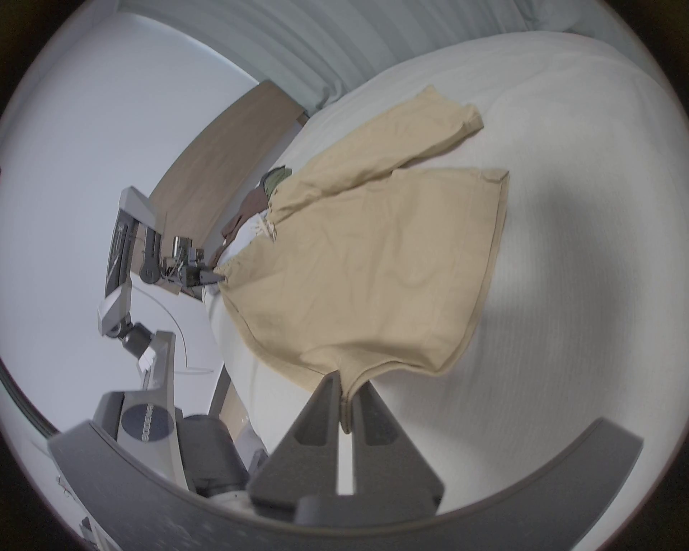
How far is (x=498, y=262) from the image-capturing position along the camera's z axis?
10.0cm

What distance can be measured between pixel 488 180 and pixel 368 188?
0.134m

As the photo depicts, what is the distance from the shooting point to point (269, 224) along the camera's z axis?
372mm

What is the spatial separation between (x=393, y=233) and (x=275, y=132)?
4.477ft

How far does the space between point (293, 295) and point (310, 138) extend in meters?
0.786

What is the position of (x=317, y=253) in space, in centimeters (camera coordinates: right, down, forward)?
(-3.1, -2.7, 21.9)

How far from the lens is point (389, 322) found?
0.418ft

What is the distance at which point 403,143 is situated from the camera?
19.8 cm

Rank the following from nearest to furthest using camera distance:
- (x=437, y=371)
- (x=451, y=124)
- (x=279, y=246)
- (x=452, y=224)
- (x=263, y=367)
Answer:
(x=437, y=371)
(x=452, y=224)
(x=451, y=124)
(x=263, y=367)
(x=279, y=246)

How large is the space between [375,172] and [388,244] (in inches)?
4.38

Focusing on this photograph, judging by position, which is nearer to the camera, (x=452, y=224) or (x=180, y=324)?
(x=452, y=224)

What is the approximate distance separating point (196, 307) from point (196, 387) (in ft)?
1.842

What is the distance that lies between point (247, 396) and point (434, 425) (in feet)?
0.809

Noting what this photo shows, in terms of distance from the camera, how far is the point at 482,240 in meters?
0.105

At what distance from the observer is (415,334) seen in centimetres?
11.2

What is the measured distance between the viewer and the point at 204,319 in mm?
895

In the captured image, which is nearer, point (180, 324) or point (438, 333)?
point (438, 333)

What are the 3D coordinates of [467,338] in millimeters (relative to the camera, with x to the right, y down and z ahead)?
(73, 36, 95)

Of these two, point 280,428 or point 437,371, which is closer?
point 437,371

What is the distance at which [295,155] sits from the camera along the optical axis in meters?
0.695

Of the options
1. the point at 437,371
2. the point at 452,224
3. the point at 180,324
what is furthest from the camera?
the point at 180,324

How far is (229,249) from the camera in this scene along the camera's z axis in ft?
1.665

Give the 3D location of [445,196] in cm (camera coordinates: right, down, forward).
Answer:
(8.2, -6.4, 13.1)
